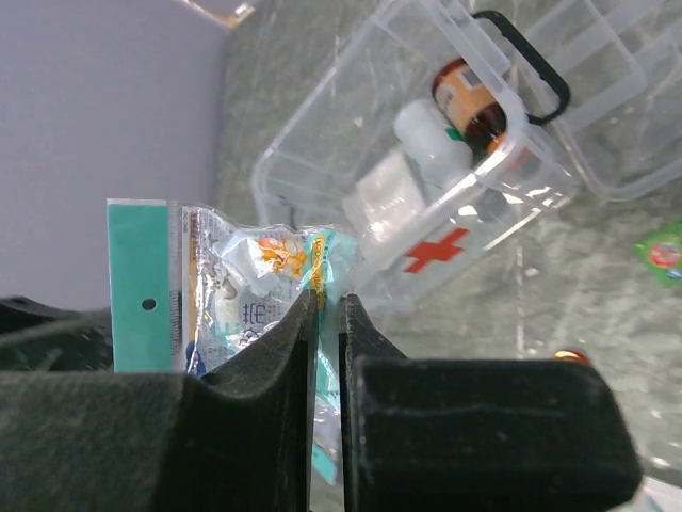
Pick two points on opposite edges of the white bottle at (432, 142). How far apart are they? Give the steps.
Physical size ≈ 4.0 cm
Edge pixels: (413, 158), (452, 128)
Size in pixels = √((452 - 413)² + (158 - 128)²) = 49 px
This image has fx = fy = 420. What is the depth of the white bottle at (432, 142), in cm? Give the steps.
Depth = focal length · physical size / size in pixels = 420 · 4.0 / 49 = 34.3 cm
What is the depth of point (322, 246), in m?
0.143
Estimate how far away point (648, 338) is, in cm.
26.6
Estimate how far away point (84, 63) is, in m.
0.594
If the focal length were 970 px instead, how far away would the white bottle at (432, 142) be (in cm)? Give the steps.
Depth = focal length · physical size / size in pixels = 970 · 4.0 / 49 = 79.2 cm
